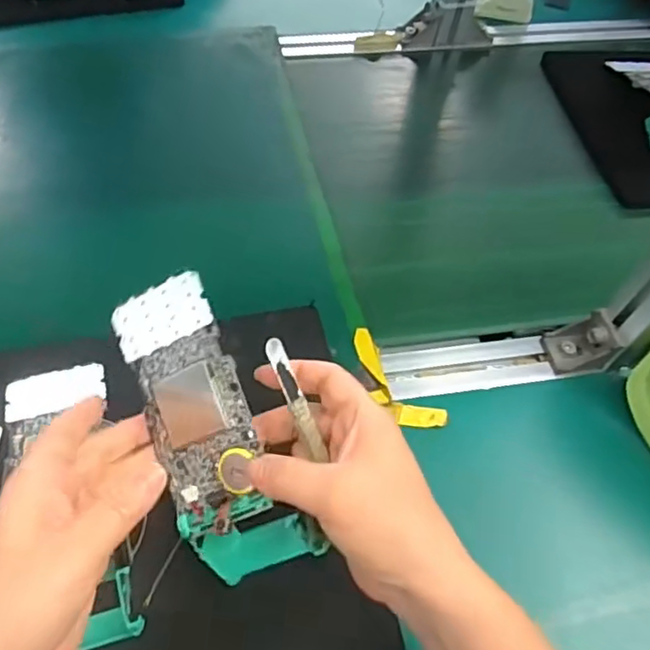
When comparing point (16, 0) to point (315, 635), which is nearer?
point (315, 635)

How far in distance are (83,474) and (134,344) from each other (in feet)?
0.26

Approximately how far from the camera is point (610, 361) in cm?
51.2

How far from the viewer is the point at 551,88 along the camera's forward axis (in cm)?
74.2

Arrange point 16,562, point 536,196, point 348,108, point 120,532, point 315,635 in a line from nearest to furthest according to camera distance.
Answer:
point 16,562 → point 120,532 → point 315,635 → point 536,196 → point 348,108

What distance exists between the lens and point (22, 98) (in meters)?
0.70

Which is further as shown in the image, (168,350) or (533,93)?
(533,93)

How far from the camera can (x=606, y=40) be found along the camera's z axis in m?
0.78

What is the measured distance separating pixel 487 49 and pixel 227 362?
0.62 m

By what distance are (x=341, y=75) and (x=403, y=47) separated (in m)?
0.09

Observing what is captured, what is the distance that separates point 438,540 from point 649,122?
1.854ft

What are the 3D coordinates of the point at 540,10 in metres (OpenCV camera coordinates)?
(0.293, -0.429, 0.828)

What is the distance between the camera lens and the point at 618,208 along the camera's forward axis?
633 millimetres

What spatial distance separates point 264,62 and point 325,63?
91 mm

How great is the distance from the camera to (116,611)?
347 mm

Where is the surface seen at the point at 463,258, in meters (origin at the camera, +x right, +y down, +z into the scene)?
(0.162, -0.080, 0.736)

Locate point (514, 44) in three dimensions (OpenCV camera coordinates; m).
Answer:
(0.238, -0.355, 0.768)

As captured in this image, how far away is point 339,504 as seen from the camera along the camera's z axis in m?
0.30

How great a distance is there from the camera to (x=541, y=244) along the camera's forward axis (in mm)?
685

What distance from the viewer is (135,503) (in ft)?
0.95

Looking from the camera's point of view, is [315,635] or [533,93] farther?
[533,93]

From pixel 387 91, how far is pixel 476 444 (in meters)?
0.45

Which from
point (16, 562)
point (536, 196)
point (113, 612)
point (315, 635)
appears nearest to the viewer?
point (16, 562)
